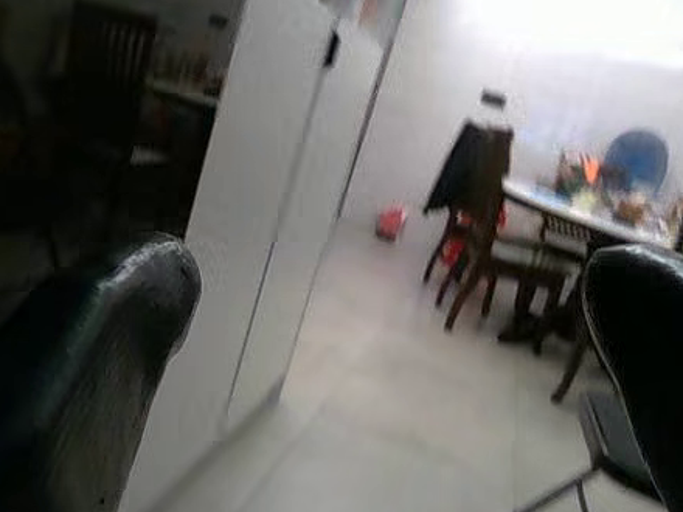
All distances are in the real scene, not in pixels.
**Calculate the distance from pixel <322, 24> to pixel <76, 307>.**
99.0 centimetres.

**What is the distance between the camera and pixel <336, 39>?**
104.1 centimetres.

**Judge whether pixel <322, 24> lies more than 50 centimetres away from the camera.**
Yes.

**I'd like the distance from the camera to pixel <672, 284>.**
8.3 centimetres.

